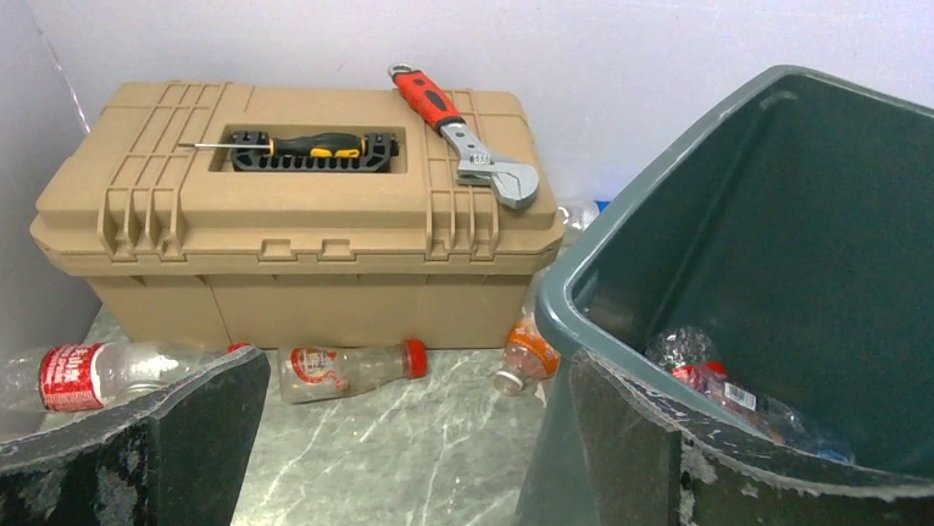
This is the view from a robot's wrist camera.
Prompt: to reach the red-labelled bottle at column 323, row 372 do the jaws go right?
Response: No.

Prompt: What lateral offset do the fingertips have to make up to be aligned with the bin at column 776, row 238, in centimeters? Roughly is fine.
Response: 27 centimeters to the right.

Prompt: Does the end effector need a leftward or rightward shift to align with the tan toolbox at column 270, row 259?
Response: Left.

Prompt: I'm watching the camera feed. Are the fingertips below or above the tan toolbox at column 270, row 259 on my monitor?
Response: Below.

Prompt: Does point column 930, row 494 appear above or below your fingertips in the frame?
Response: Below.

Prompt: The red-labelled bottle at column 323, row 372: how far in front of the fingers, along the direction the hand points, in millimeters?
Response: 181 millimeters.

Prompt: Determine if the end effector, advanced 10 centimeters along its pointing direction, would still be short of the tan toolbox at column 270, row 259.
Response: Yes.

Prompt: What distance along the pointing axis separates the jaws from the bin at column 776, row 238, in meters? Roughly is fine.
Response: 0.21 meters.

